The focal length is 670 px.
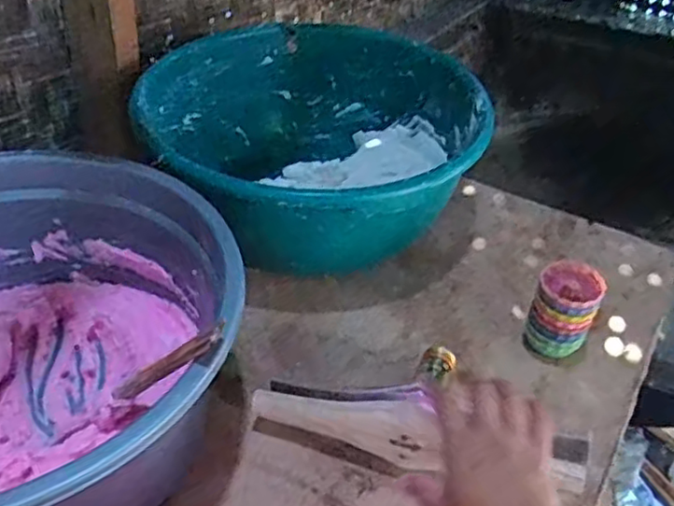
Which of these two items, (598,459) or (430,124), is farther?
(430,124)

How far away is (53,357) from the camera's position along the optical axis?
70.6cm

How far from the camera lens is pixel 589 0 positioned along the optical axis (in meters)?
1.876

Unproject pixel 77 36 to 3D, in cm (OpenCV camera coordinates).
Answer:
(-34.5, -28.7, 88.7)

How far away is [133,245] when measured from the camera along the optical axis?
2.335ft

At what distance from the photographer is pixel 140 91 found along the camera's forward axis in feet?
2.628

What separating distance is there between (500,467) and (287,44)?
28.62 inches

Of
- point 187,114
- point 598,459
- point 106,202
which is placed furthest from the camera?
point 187,114

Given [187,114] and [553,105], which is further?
[553,105]

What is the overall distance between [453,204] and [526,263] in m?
0.143

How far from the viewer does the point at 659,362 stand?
4.845ft

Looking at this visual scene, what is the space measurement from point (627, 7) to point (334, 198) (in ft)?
5.067

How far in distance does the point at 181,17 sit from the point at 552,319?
0.729m

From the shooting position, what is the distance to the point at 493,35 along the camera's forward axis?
2085 millimetres

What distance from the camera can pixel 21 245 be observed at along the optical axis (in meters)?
0.744

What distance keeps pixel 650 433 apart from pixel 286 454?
1.326 m

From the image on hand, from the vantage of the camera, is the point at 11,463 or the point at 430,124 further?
the point at 430,124

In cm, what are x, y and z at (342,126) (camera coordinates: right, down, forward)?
(0.8, -20.0, 105.5)

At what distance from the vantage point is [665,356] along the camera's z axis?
1.471m

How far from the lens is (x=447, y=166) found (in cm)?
70.6

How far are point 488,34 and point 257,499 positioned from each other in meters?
1.848

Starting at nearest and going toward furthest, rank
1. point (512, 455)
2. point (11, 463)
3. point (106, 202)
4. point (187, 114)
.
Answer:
1. point (512, 455)
2. point (11, 463)
3. point (106, 202)
4. point (187, 114)

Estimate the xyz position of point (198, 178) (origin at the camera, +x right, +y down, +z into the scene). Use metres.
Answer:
(-0.145, -0.078, 0.698)
